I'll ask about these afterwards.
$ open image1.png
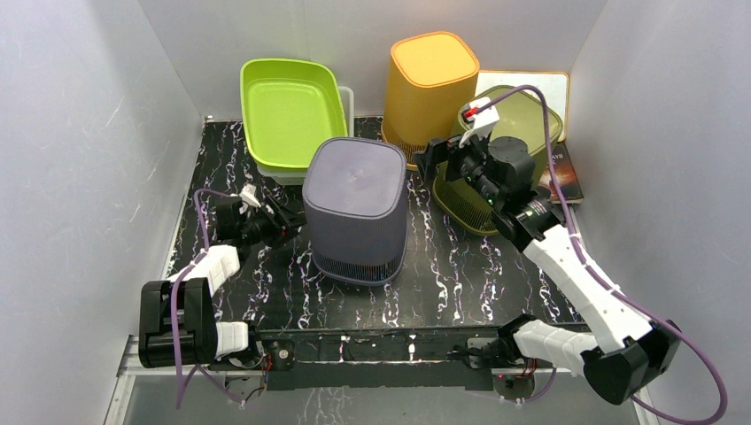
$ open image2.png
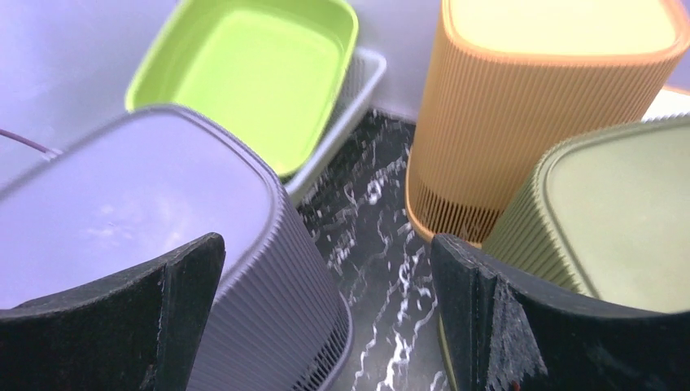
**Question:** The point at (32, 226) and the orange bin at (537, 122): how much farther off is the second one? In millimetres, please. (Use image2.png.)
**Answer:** 86 mm

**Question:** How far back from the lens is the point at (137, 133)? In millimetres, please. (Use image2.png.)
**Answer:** 276 mm

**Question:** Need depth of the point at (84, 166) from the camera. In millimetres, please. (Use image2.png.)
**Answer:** 264 mm

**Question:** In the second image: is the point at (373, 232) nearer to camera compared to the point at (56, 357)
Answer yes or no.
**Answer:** no

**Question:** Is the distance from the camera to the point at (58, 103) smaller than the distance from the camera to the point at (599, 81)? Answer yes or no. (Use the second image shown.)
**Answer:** no

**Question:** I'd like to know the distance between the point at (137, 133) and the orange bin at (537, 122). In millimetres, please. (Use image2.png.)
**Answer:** 347 mm

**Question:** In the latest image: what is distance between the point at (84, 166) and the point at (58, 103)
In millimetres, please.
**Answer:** 543 mm

